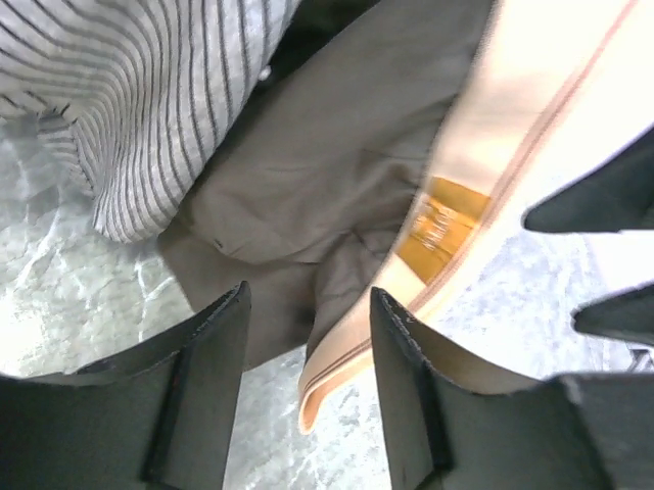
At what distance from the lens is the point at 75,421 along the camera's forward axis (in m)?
0.050

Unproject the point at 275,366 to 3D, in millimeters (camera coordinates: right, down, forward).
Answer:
(-39, 94, 314)

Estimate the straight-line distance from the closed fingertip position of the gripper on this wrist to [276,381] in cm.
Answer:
18.7

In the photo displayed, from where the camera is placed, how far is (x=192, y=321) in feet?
0.353

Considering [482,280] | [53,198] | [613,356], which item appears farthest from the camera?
[613,356]

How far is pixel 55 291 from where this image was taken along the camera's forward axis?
245 mm

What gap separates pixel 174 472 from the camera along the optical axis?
7.9 centimetres

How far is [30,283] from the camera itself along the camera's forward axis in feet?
0.782

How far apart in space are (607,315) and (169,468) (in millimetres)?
161

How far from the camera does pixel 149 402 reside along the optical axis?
68 millimetres

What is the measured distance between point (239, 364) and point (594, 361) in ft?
2.165

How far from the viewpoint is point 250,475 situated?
0.284 m

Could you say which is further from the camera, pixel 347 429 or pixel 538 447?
pixel 347 429

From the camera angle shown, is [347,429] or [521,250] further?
[521,250]

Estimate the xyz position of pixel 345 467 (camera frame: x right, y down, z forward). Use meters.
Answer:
(0.017, 0.181, 0.327)

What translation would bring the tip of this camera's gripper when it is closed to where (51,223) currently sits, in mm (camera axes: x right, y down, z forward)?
(-169, -33, 103)

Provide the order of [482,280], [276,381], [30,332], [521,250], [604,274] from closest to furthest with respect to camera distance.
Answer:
[30,332]
[276,381]
[482,280]
[521,250]
[604,274]

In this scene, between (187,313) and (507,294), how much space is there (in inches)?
16.01

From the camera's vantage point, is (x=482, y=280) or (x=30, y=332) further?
(x=482, y=280)

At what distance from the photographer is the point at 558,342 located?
560 mm

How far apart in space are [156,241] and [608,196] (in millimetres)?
272

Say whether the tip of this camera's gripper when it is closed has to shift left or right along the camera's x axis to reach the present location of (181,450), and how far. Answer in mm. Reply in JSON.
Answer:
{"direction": "left", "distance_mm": 24}

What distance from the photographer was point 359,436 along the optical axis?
1.119ft

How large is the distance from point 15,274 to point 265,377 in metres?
0.177

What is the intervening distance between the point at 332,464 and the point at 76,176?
28.7 cm

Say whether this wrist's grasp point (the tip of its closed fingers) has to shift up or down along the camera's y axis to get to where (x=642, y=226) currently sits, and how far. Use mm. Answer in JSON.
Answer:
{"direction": "up", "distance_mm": 29}

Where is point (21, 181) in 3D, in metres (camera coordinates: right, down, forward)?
(-0.191, -0.042, 0.248)
